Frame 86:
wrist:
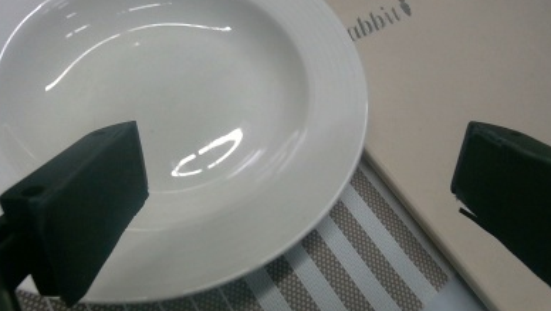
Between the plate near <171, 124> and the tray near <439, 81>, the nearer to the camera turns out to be the plate.
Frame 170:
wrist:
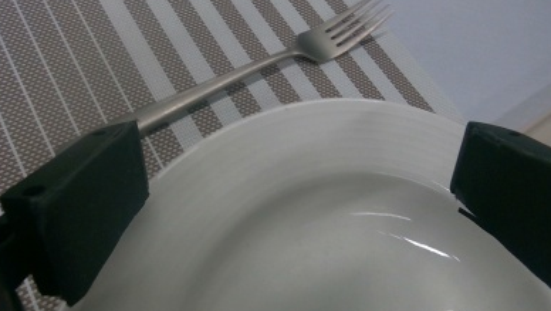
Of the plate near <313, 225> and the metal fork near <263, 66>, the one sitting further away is the metal fork.
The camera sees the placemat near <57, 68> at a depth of 15 centimeters.
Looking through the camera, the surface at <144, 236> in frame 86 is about 13 centimeters away.
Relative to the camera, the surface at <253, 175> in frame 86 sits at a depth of 16 centimeters.
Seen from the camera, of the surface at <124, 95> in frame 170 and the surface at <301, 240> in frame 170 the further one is the surface at <124, 95> in frame 170.
